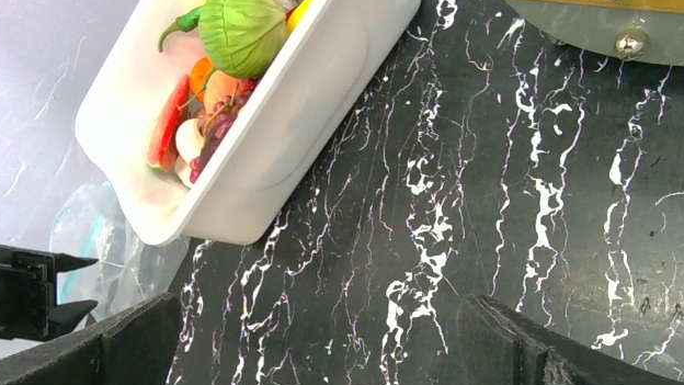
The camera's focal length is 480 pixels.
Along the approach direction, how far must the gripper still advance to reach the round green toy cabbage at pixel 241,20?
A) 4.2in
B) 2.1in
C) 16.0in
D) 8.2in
C) 16.0in
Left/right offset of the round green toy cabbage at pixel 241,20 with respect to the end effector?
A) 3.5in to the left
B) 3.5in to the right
A) 3.5in to the left
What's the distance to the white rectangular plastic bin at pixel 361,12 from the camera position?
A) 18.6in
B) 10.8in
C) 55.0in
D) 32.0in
A) 18.6in
